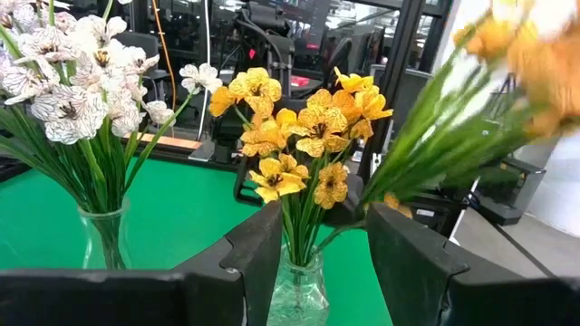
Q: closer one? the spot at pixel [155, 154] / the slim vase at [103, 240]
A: The slim vase at [103, 240], I think.
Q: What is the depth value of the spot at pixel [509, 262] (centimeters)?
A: I'd estimate 173.6 centimeters.
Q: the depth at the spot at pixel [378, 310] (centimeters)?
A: It's 40.7 centimeters away.
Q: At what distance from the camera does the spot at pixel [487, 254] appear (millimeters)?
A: Approximately 1782 millimeters.
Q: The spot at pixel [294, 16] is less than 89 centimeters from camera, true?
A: nope
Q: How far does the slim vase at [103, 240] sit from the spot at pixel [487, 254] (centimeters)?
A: Around 207.9 centimeters, point to point.
